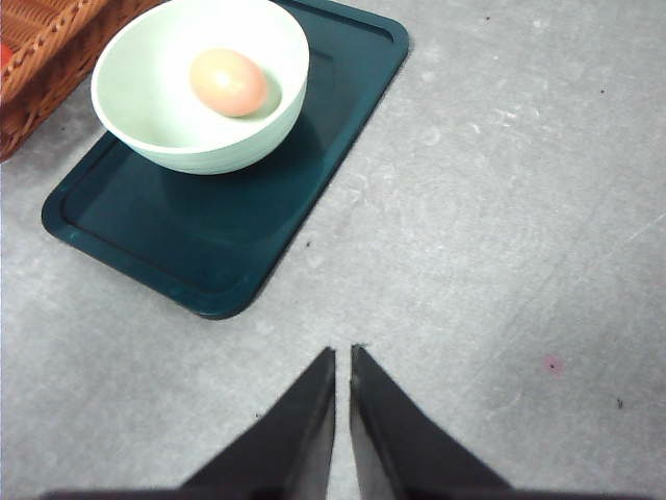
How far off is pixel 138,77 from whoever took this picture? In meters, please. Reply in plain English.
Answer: The camera is separated from pixel 138,77 by 0.314 meters.
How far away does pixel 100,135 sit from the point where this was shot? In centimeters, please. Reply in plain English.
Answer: In camera coordinates, pixel 100,135 has a depth of 35.0 centimeters.
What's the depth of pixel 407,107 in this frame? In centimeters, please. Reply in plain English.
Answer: In camera coordinates, pixel 407,107 has a depth of 34.4 centimeters.
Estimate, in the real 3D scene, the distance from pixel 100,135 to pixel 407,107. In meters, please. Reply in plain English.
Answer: A straight line from pixel 100,135 to pixel 407,107 would be 0.227 meters long.
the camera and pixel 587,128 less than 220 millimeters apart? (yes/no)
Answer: No
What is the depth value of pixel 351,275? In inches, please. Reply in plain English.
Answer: The range from the camera to pixel 351,275 is 11.4 inches.
